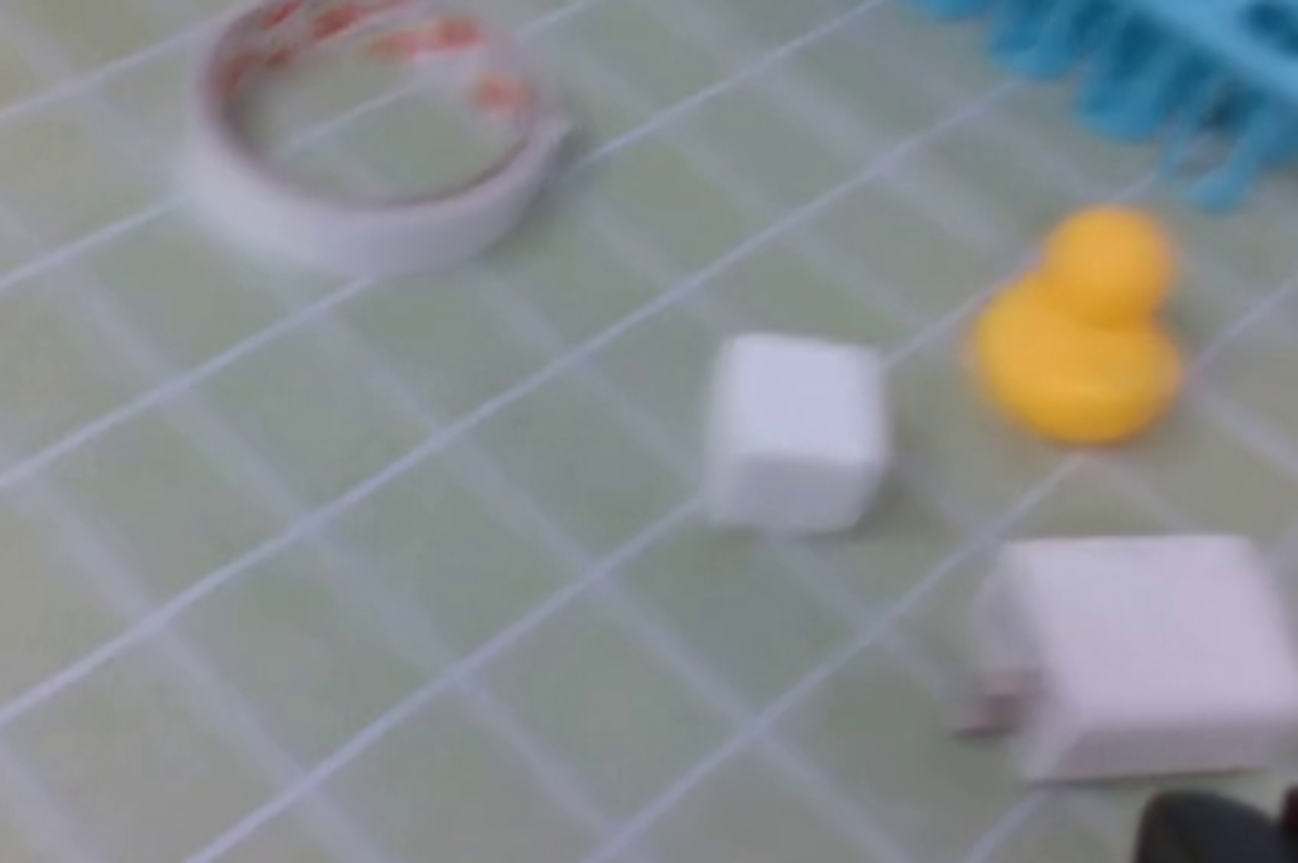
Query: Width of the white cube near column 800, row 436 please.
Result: Just about 4.2 cm.
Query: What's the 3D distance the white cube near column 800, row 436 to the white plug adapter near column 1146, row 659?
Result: I'd say 8.4 cm.
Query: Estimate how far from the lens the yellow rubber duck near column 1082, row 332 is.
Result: 44.6 cm from the camera.
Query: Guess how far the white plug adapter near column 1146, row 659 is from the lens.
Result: About 37.8 cm from the camera.
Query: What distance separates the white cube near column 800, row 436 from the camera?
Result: Roughly 40.6 cm.
